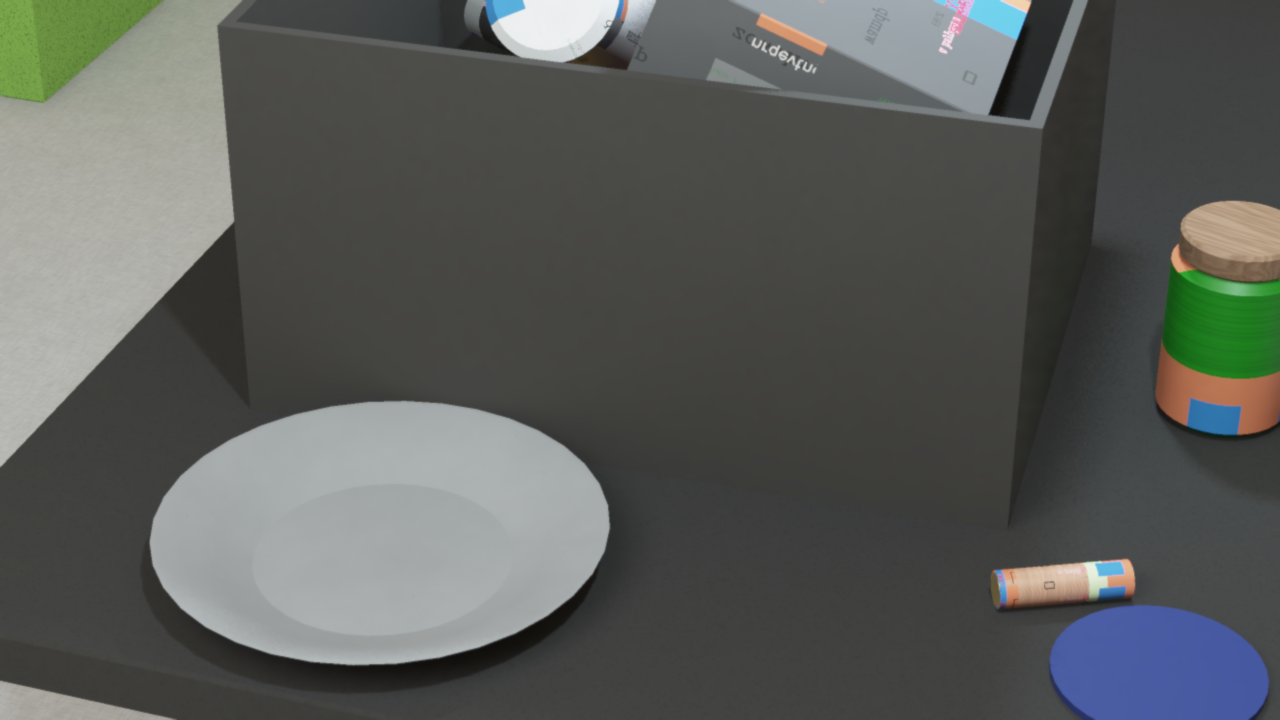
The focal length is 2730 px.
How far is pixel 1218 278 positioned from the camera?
1364mm

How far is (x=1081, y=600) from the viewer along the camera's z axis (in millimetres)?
1281

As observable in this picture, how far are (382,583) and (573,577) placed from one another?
95 millimetres

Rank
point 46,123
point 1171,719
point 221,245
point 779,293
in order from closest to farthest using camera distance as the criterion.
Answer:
point 1171,719, point 779,293, point 221,245, point 46,123

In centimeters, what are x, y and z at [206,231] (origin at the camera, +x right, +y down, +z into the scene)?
(-46.6, -13.8, 293.0)

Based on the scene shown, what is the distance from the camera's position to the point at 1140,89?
5.776ft

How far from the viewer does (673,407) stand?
4.448ft

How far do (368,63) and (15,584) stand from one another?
300mm

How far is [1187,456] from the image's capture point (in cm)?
139.5

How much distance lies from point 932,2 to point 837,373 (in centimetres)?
18.7

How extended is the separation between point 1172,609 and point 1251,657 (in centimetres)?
4.7

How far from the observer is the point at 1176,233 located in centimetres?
159.6

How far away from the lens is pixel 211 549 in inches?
51.34

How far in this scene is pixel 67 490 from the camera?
4.484ft

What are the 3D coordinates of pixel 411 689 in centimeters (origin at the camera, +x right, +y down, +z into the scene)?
(-10.3, 14.9, 123.1)

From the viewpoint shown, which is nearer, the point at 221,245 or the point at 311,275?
the point at 311,275

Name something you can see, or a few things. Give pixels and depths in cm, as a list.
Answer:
- battery (1062, 584): 127.6 cm
- jar (1223, 322): 136.9 cm

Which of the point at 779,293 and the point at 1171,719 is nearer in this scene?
the point at 1171,719
